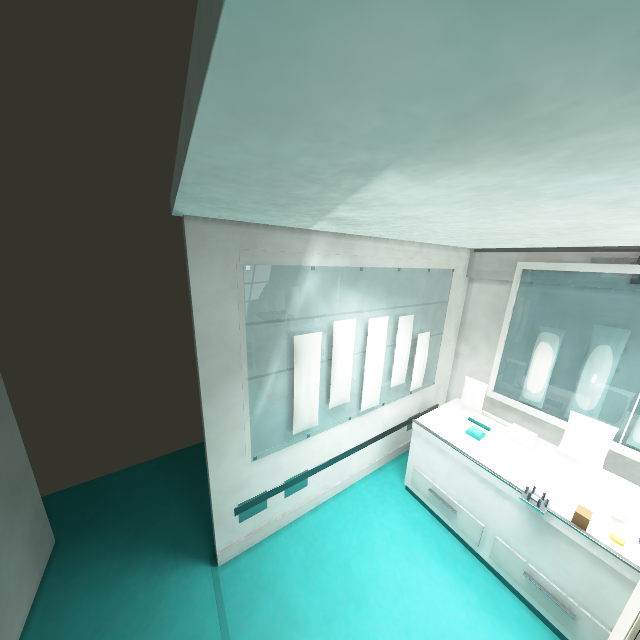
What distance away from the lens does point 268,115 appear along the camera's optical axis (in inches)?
13.79

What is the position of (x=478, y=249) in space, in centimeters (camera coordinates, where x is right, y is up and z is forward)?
(193.3, 86.0, 287.8)

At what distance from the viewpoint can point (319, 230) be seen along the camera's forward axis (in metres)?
1.70

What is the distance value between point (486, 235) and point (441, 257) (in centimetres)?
97.3

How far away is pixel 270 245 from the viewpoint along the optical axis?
1.54 m

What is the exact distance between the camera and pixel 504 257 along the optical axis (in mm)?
2601

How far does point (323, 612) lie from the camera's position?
1656 millimetres

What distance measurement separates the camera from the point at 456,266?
9.138 ft

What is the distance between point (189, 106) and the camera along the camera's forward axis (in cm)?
39.9

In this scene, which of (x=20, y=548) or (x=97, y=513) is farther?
(x=97, y=513)

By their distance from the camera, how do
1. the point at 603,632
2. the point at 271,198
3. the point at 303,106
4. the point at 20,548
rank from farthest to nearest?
the point at 20,548 → the point at 603,632 → the point at 271,198 → the point at 303,106

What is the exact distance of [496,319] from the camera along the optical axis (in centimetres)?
279.5

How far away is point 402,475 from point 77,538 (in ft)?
10.26

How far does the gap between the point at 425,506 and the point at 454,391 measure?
4.996 feet

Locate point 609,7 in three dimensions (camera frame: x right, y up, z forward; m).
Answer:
(0.232, 0.251, 0.189)

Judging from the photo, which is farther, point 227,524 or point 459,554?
point 459,554

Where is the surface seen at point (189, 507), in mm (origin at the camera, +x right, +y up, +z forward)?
(-1277, -1835, 2310)

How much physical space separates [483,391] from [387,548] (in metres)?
1.68

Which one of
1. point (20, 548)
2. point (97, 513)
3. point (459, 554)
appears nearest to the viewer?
point (20, 548)

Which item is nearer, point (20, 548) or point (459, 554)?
point (20, 548)

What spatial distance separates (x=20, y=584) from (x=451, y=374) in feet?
14.21

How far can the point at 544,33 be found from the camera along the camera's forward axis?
0.21 metres

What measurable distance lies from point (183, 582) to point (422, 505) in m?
2.17
